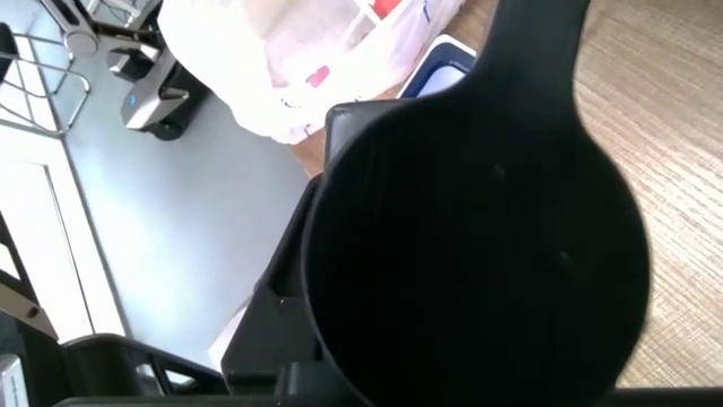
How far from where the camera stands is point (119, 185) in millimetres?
2089

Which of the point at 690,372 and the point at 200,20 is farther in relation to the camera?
the point at 200,20

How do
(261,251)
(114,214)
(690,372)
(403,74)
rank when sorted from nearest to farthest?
(690,372), (403,74), (261,251), (114,214)

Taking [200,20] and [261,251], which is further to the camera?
[261,251]

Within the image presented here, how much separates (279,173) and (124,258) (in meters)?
1.207

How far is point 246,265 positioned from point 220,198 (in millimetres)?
329

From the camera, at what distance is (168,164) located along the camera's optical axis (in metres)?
1.813

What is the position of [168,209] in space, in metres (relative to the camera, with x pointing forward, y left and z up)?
(1.764, 0.932, -0.042)

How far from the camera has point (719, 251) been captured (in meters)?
0.211

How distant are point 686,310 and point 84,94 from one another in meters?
3.187

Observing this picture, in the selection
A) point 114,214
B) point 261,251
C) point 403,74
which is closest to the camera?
point 403,74

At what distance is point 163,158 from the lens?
185.4cm

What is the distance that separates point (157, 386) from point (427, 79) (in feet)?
2.163

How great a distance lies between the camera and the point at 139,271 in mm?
1854

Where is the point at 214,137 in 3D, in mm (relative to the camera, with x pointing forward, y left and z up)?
(1623, 654, 282)

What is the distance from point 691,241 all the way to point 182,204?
1814 millimetres

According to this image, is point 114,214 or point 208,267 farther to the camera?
point 114,214

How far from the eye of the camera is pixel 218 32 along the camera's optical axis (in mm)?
357

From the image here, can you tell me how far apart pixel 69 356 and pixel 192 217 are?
122.8 cm

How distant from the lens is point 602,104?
0.842 feet

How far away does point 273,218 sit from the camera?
4.443 feet

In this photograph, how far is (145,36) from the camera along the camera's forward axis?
1632 millimetres

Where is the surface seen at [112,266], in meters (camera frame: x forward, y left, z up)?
(2.024, 1.390, -0.364)
